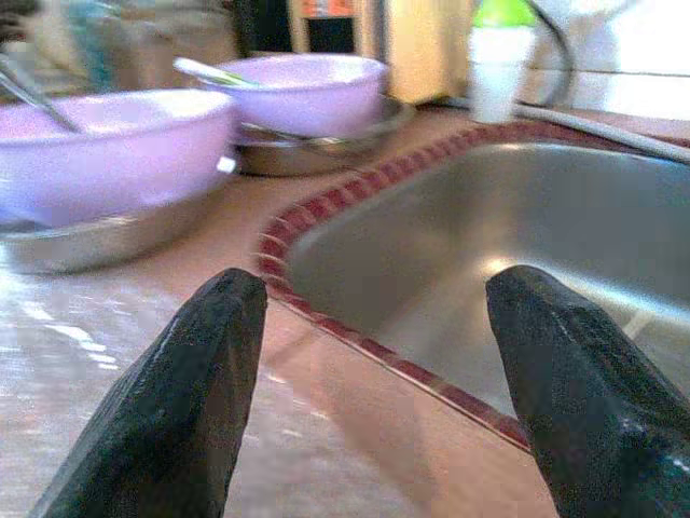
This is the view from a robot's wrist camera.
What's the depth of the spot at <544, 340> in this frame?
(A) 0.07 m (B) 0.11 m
(A) 0.07 m
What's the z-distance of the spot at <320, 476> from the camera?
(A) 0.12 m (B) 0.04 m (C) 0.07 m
(A) 0.12 m
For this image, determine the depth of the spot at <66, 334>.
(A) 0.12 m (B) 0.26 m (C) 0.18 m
(C) 0.18 m
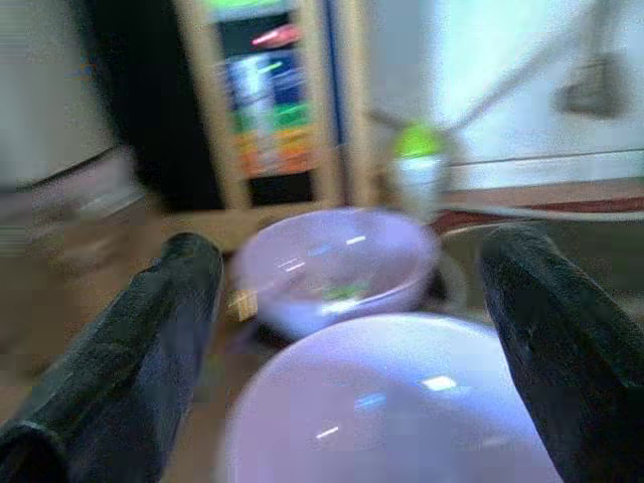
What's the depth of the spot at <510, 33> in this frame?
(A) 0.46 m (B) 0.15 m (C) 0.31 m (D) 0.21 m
(A) 0.46 m
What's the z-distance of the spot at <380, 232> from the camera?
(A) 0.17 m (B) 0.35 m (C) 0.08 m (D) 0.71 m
(B) 0.35 m
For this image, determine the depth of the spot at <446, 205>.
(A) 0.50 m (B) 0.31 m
(A) 0.50 m
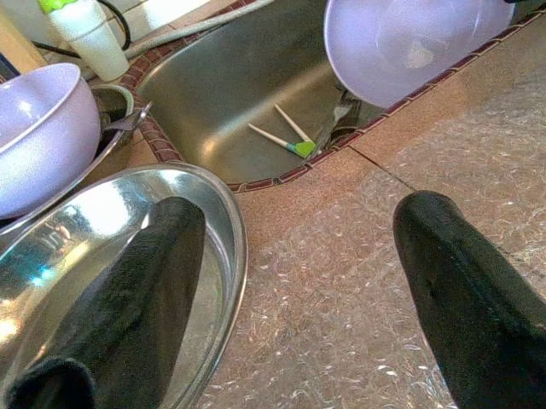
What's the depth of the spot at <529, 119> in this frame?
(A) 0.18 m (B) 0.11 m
(A) 0.18 m
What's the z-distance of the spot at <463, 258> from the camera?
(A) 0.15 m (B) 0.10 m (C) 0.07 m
(C) 0.07 m
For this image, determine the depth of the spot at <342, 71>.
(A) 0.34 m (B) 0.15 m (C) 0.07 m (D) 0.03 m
(A) 0.34 m
